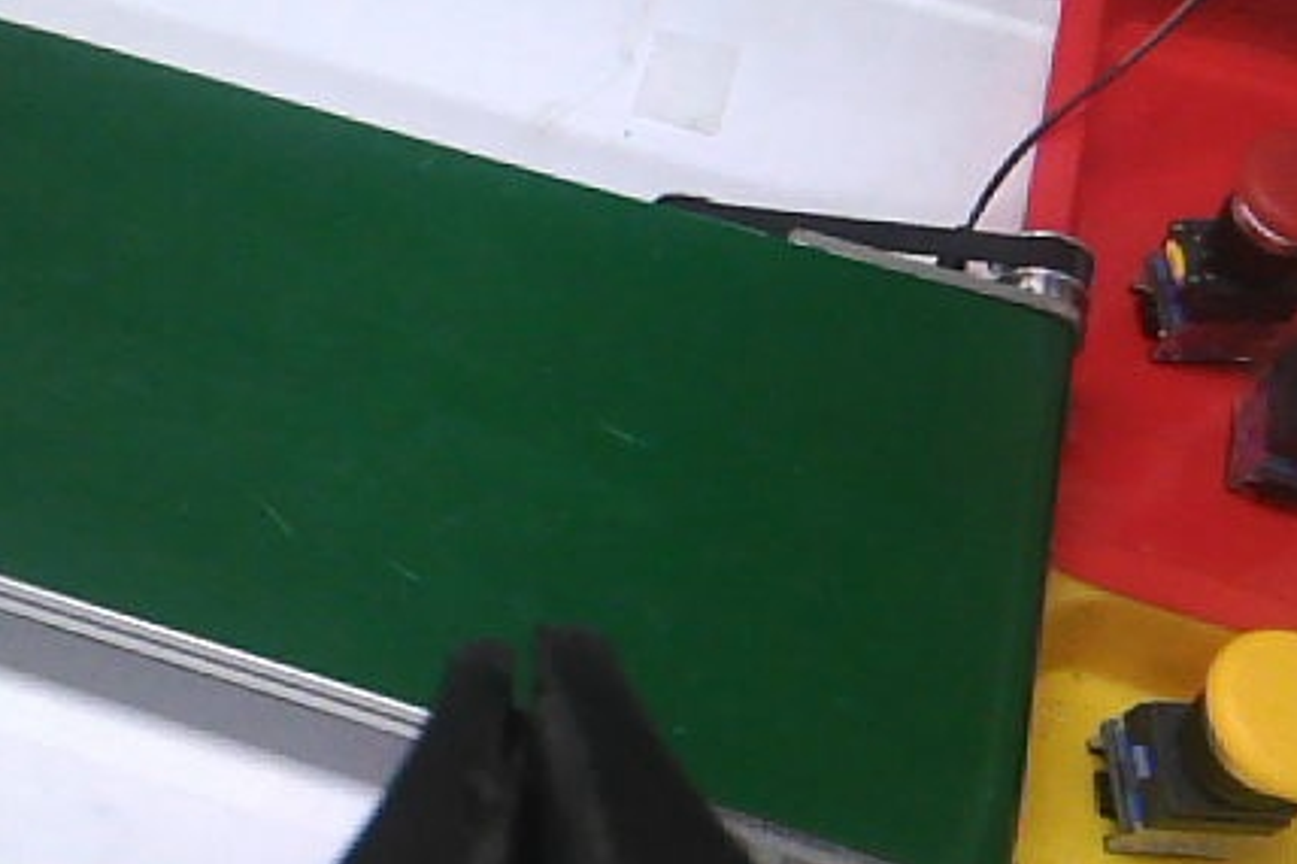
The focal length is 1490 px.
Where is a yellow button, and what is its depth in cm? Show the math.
Pixel: (1292, 713)
Endpoints: (1293, 632), (1293, 798)
Span in the image = 798 - 632 = 166 px
Real span ≈ 3.6 cm
Distance = focal length · real span / span in the image = 1490 · 3.6 / 166 = 32.3 cm
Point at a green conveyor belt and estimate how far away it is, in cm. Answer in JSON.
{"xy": [295, 383], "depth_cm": 35.6}
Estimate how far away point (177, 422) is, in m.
0.349
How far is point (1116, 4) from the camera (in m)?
0.509
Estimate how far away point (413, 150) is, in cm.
39.2
